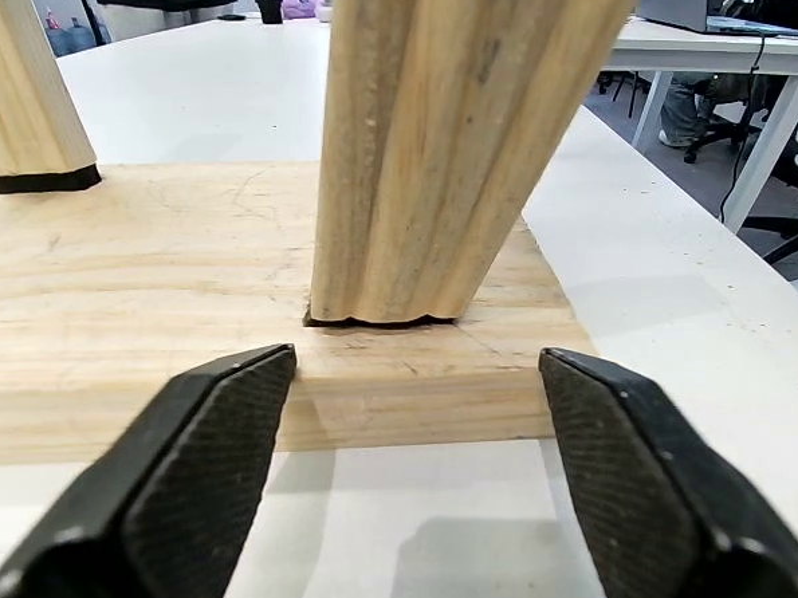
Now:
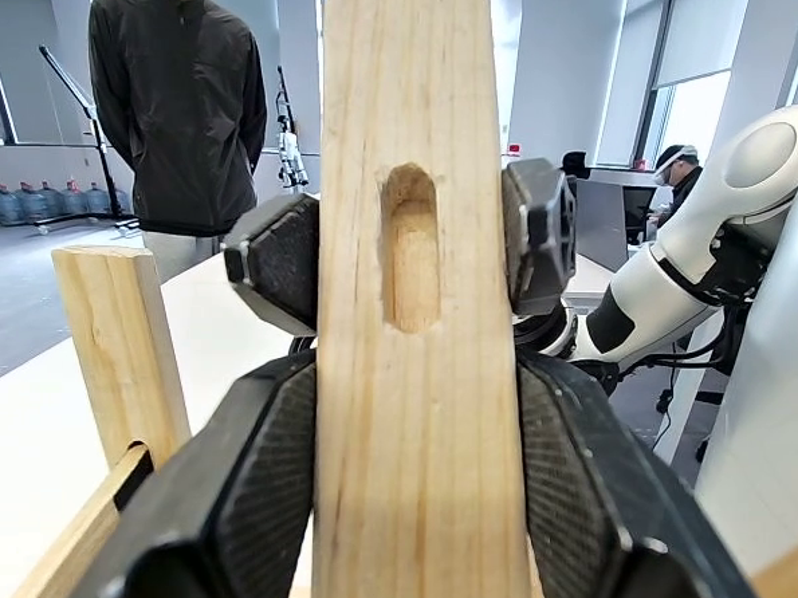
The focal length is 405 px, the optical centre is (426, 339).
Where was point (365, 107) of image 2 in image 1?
out of view
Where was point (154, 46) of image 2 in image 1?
out of view
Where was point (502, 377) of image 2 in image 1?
moved
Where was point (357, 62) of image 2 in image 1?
out of view
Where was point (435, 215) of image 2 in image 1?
out of view
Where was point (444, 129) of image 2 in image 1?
out of view
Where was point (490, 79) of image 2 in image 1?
out of view
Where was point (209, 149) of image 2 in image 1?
out of view
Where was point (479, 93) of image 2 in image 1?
out of view
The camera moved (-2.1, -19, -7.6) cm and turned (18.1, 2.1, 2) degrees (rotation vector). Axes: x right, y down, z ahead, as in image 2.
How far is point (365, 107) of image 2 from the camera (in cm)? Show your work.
Same point in image 1: out of view, so can't triangulate
Depth by eye ~ 9.4 cm
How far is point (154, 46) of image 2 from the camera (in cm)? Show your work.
Same point in image 1: out of view, so can't triangulate
Depth by eye ~ 99.4 cm
